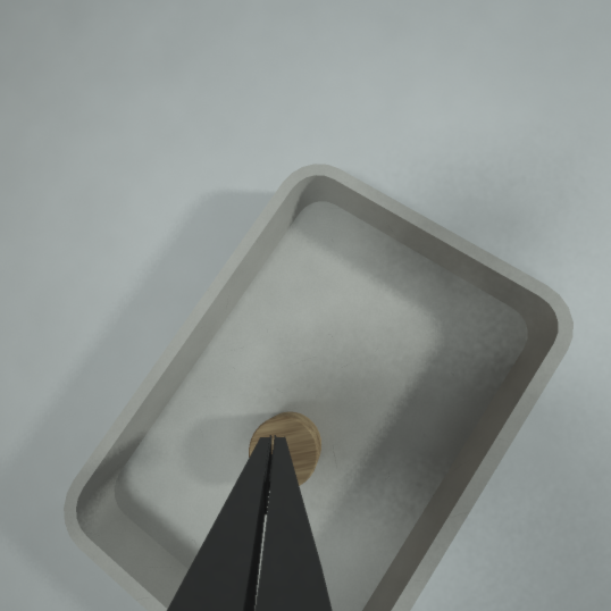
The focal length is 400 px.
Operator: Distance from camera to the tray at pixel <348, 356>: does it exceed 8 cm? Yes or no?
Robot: Yes
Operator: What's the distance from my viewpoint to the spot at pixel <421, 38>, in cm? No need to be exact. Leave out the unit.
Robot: 21
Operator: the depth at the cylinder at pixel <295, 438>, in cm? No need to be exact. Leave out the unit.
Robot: 16
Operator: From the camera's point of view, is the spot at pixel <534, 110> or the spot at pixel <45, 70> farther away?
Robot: spot at pixel <45, 70>
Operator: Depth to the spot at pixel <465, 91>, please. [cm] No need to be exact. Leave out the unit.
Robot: 20
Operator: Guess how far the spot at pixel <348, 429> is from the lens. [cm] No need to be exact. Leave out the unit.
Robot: 18
